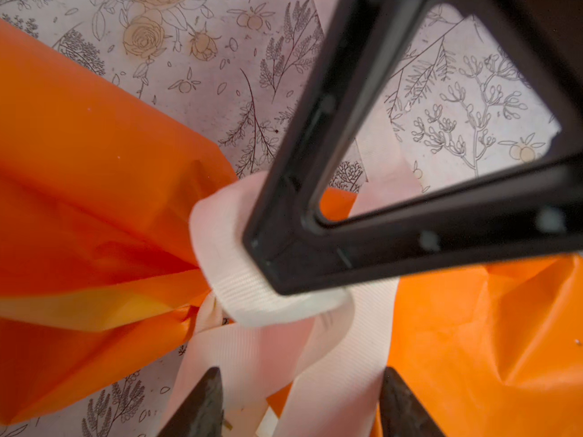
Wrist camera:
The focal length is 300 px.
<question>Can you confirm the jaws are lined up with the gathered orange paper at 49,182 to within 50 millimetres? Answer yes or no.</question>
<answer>no</answer>
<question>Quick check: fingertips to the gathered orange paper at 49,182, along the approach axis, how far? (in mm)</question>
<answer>about 41 millimetres</answer>
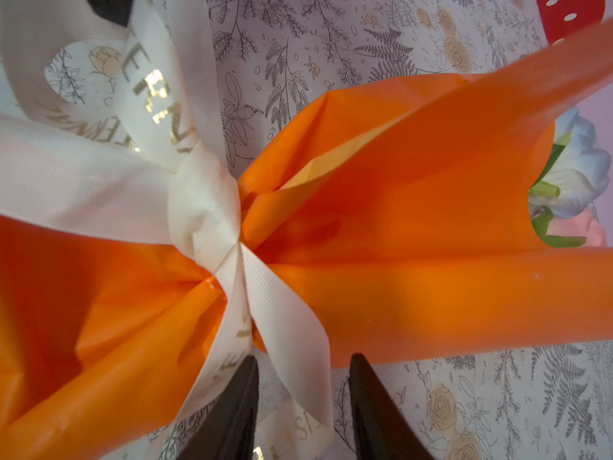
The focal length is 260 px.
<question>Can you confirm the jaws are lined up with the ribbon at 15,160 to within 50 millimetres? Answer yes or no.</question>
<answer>no</answer>
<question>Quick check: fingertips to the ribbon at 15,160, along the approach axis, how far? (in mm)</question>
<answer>about 7 millimetres</answer>
